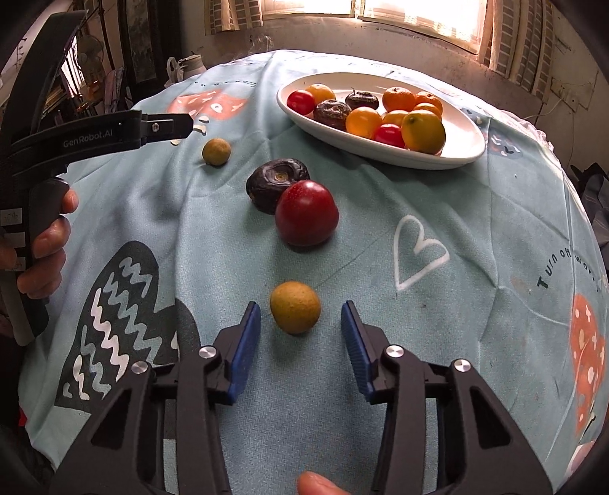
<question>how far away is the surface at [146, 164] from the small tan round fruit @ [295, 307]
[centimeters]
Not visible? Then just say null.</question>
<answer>23.8 centimetres</answer>
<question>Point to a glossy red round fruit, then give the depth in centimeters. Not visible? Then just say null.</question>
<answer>[306, 218], 13.1 centimetres</answer>
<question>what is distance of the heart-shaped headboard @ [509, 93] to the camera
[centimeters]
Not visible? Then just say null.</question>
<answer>null</answer>
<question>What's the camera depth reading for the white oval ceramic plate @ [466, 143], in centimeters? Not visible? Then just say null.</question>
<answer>20.8 centimetres</answer>
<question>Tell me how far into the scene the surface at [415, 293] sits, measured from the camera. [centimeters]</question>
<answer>12.7 centimetres</answer>
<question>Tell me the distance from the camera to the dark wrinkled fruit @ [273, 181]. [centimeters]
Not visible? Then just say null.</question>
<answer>16.0 centimetres</answer>
